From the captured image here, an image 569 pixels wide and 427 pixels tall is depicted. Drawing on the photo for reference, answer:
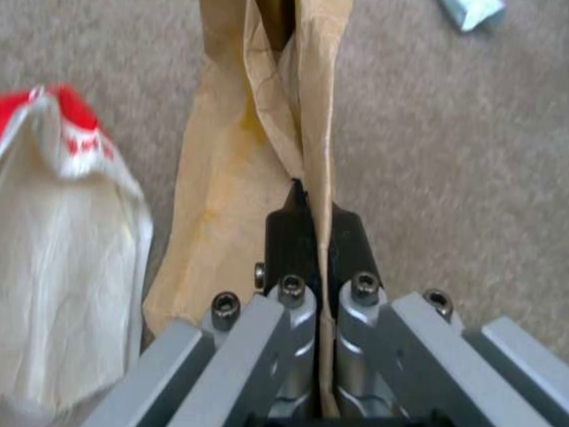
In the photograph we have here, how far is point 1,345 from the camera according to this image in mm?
93

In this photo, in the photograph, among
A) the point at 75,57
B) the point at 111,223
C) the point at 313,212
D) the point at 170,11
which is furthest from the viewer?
the point at 170,11

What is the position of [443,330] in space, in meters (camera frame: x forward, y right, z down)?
(0.071, 0.034, 0.019)

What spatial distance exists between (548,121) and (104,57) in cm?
35.9

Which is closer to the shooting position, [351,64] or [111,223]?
[111,223]

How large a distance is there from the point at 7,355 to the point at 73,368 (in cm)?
1.9

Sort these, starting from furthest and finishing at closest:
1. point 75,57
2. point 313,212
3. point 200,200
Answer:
point 75,57 → point 200,200 → point 313,212

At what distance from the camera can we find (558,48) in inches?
14.05

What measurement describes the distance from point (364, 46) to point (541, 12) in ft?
0.877

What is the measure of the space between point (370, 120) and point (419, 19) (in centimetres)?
13.9

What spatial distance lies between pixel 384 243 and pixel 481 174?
0.102 m

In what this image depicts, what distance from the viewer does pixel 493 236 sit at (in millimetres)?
214

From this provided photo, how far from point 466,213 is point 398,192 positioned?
4.7 centimetres

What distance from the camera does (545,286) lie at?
20.5cm

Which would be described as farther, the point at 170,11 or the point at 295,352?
the point at 170,11

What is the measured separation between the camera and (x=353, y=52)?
27.3 centimetres

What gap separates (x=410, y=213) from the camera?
21.0cm

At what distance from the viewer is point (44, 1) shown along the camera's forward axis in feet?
0.712

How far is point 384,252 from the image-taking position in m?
0.190

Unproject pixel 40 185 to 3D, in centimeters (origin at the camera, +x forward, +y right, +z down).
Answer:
(11.4, -8.8, -0.8)

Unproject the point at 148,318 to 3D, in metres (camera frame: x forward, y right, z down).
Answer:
(0.144, -0.061, 0.035)

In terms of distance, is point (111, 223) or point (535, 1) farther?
point (535, 1)

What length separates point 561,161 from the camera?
268mm
